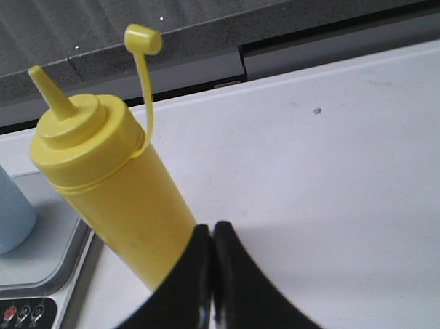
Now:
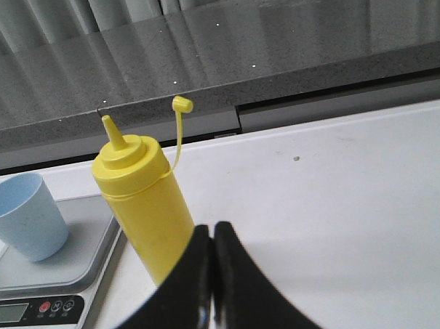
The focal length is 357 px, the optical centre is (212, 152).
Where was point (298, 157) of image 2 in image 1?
[320, 110]
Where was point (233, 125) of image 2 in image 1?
[236, 71]
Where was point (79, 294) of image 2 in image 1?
[51, 297]
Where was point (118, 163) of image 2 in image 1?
[66, 139]
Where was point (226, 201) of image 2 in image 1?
[231, 169]
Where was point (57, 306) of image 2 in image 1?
[24, 312]
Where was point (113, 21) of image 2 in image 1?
out of view
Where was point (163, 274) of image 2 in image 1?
[151, 275]
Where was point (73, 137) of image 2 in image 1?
hidden
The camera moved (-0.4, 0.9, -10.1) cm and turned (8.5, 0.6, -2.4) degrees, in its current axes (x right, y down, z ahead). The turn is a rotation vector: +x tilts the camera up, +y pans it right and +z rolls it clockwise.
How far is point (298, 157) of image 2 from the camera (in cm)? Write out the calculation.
In image 1: (320, 110)
Lens distortion: small
Without the rotation = (320, 110) rotated by (-8.5, -0.6, 2.4) degrees = (316, 168)
Shift in x = 316 - 298 = 18 px
Pixels from centre = 316 - 212 = 104 px
Depth = (focal length * move right - pixels from centre * move ahead) / shift = (357 * (-0.4) - 104 * (-10.1)) / 18 = (-142.8 - (-1050.4)) / 18 = 907.6 / 18 = 50.4 cm
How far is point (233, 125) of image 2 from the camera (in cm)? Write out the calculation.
In image 1: (236, 71)
Lens distortion: small
Without the rotation = (236, 71) rotated by (-8.5, -0.6, 2.4) degrees = (234, 126)
Shift in x = 234 - 233 = 1 px, too small to triangulate
Estimated depth ~ 60.8 cm
